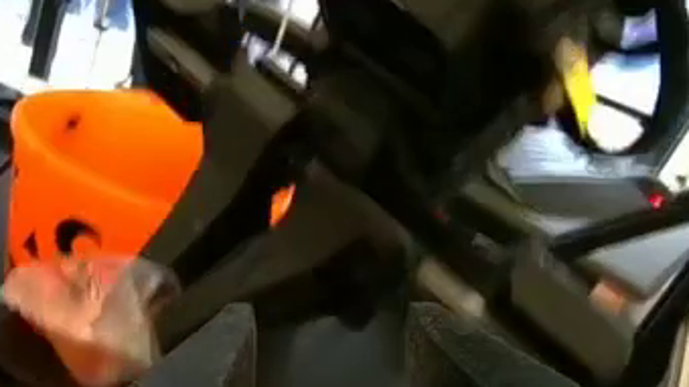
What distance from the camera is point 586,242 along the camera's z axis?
2.062 feet

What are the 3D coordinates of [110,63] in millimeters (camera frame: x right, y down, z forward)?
(-1219, -677, 3302)

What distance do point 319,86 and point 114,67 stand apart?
339.8 cm

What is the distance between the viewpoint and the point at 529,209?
861mm

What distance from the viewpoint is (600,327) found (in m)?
0.169

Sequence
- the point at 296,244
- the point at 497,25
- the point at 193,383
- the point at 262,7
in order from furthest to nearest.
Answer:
1. the point at 262,7
2. the point at 296,244
3. the point at 497,25
4. the point at 193,383

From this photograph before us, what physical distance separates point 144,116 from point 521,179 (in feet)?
1.974

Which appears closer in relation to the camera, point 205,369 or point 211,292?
point 205,369

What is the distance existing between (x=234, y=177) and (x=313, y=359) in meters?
0.346

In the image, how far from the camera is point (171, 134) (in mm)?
472

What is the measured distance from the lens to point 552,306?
173mm

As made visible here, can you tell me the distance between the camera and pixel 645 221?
24.32 inches

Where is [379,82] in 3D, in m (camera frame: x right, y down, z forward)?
(0.009, -0.031, 0.189)

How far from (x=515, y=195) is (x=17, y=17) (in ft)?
10.393

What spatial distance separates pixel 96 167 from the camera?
459mm

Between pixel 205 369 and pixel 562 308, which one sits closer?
pixel 205 369

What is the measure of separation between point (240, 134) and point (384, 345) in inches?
16.20

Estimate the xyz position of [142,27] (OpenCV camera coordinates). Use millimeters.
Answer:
(-69, -57, 219)

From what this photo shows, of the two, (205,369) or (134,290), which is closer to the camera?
(205,369)

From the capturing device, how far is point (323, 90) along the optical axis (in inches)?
7.60

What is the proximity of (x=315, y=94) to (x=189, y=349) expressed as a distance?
0.405 ft

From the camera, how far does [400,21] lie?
15.8cm

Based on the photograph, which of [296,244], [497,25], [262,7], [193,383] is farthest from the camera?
[262,7]
